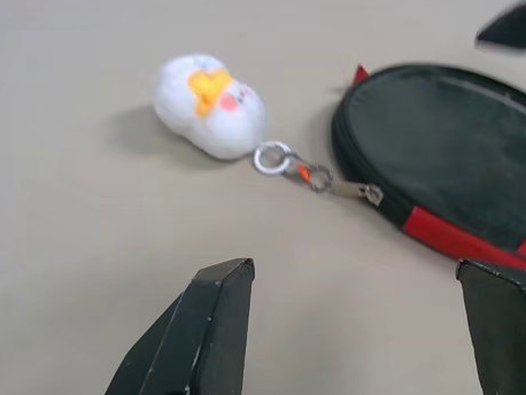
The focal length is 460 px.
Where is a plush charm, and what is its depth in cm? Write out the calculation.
Pixel: (211, 109)
Opposite edges: (162, 66), (254, 148)
Apparent span = sqrt((254 - 162)^2 + (148 - 66)^2) = 123 px
Physical span: about 6.3 cm
Depth = focal length * physical span / apparent span = 460 * 6.3 / 123 = 23.6 cm
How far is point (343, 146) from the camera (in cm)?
25.9
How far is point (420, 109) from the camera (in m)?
0.306
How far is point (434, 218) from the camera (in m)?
0.228
